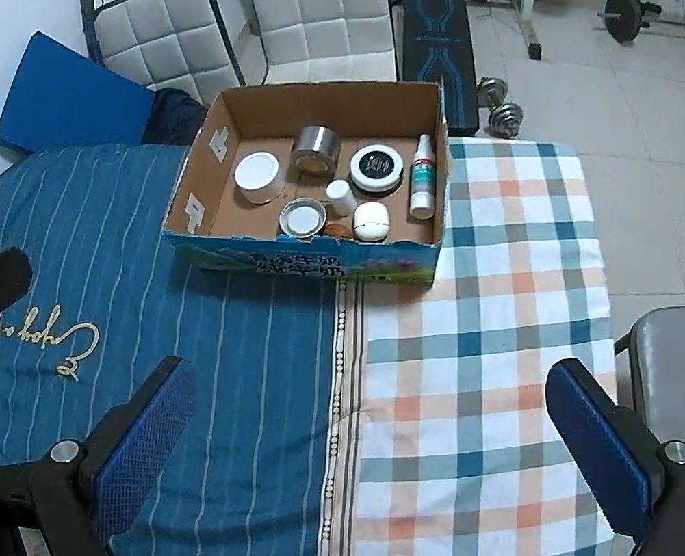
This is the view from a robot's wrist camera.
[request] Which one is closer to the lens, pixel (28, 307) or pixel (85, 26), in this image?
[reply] Pixel (28, 307).
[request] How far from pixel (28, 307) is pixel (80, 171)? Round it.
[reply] 27 centimetres.
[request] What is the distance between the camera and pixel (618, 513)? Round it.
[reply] 7 centimetres.
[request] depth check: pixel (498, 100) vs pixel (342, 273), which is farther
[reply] Pixel (498, 100).
